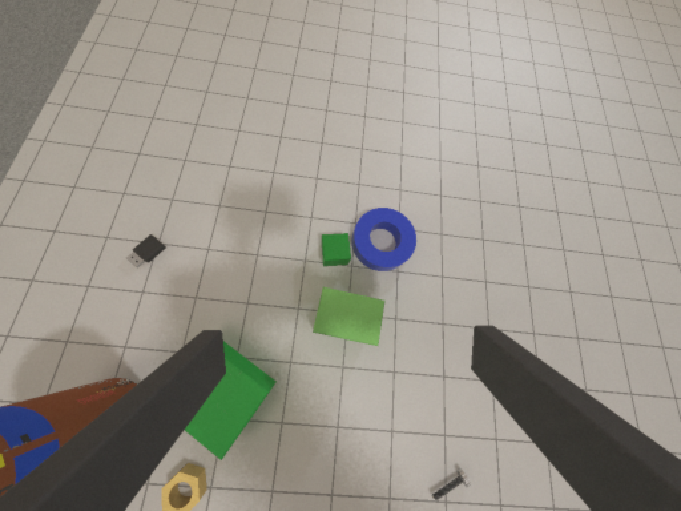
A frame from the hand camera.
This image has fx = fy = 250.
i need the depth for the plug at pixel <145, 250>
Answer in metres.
0.235 metres
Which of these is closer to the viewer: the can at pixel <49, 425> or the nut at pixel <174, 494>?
The can
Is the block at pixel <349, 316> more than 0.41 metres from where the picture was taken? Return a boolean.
False
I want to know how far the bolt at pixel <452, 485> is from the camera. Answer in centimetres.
20.6 centimetres
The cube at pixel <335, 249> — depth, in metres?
0.233 metres
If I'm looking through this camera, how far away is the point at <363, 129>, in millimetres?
306 millimetres
